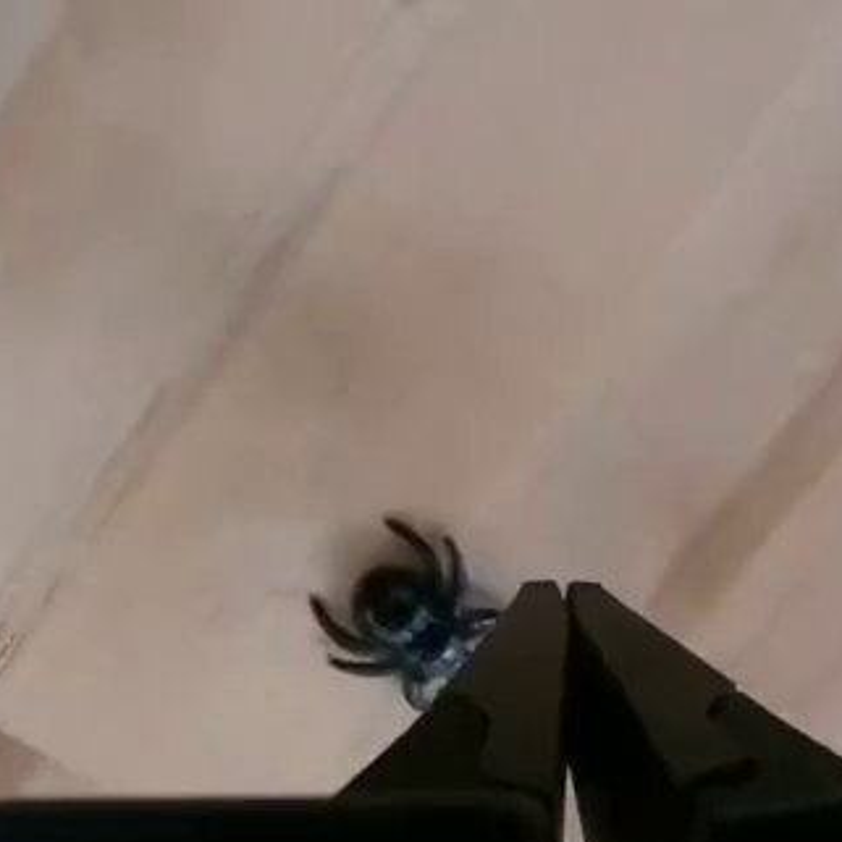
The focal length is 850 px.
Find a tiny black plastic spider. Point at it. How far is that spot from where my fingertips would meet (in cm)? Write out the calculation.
Where the fingertips would meet: at (573, 615), depth ~ 10.9 cm
Tiny black plastic spider: at (413, 638), depth ~ 13.5 cm
Ahead = object depth - fingertip depth = 13.5 - 10.9 = 2.6 cm
Right of the fingertips ~ -2.3 cm
Down from the fingertips ~ 0.8 cm
Straight-line distance = sqrt(ahead**2 + right**2 + down**2) = sqrt(2.6**2 + (-2.3)**2 + 0.8**2) = 3.6 cm
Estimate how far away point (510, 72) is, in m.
0.124
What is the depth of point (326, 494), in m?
0.131
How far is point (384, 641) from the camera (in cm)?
13.5
